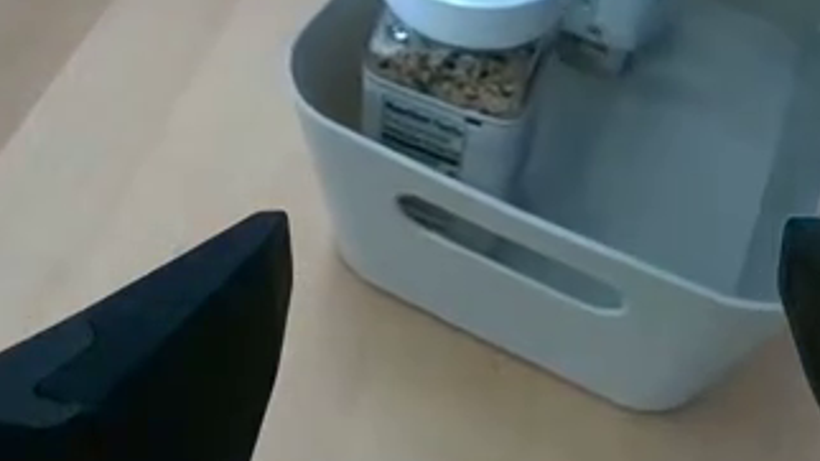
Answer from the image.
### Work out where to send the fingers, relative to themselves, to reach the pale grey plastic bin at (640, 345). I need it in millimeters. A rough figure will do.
Right: 38 mm, down: 66 mm, forward: 72 mm.

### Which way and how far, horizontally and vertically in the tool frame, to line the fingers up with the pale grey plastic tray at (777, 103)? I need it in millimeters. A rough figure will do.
Right: 115 mm, down: 47 mm.

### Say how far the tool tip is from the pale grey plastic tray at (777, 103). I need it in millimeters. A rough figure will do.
About 231 mm.

